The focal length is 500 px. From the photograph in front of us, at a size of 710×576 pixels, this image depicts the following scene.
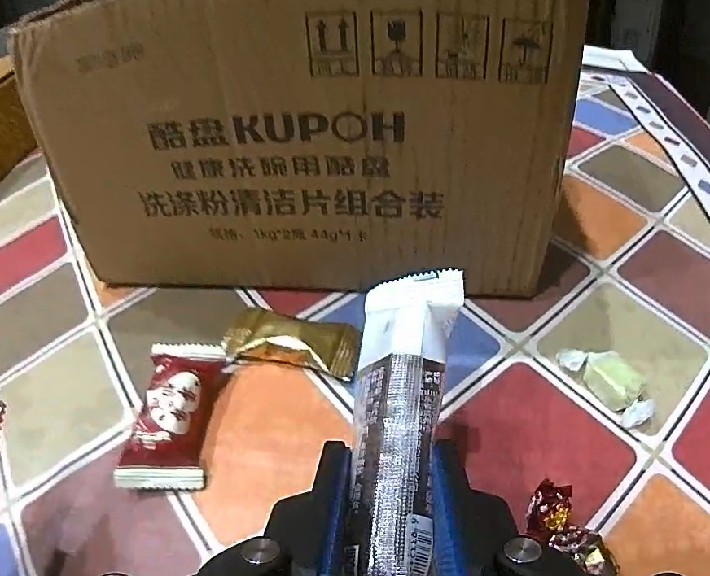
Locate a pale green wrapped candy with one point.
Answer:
(610, 381)

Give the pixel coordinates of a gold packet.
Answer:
(292, 339)

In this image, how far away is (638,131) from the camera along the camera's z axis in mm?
367

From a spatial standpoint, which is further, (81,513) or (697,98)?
(697,98)

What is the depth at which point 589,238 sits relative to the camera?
0.260 metres

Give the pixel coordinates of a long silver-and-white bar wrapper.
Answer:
[401,401]

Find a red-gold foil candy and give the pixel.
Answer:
[563,525]

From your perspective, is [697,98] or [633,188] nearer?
[633,188]

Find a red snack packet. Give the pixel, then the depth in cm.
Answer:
(169, 419), 17.2 cm

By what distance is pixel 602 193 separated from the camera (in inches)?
11.54

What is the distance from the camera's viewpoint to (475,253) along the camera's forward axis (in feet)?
0.687

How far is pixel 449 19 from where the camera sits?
14.2 centimetres

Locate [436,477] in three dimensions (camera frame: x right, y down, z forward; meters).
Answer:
(0.016, 0.039, 0.097)

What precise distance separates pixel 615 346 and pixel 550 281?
0.159 feet

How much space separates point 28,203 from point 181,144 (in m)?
0.258

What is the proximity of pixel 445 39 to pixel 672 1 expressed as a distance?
343.6cm

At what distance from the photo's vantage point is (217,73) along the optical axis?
16.4 centimetres

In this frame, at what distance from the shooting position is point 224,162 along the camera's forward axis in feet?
0.627

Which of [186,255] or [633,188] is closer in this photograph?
[186,255]

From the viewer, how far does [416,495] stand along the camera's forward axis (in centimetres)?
10.0

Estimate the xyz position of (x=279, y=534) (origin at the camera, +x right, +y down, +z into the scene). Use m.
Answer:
(-0.013, 0.042, 0.078)

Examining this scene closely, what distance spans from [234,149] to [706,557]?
235mm

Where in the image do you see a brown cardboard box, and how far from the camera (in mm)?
[299,125], 176 mm
